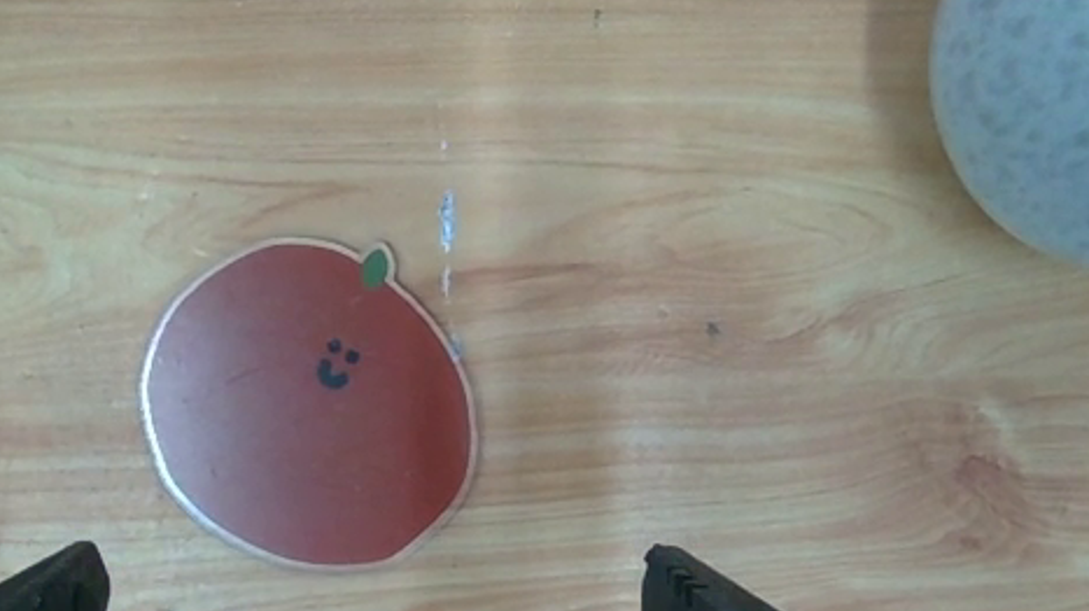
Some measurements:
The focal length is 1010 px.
Question: Is the red coaster near 311,406 thinner than 13 centimetres in width?
[a] Yes
[b] No
Answer: a

Question: Which way does the red coaster near 311,406 need to move, left or right, to be horizontally centred in the photo?
[a] left
[b] right
Answer: b

